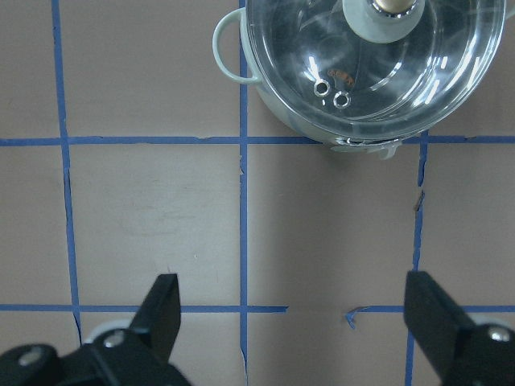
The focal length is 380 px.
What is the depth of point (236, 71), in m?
0.486
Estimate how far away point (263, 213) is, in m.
0.511
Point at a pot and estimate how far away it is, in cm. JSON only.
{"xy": [306, 121], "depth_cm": 36.2}
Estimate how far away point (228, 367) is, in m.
0.543
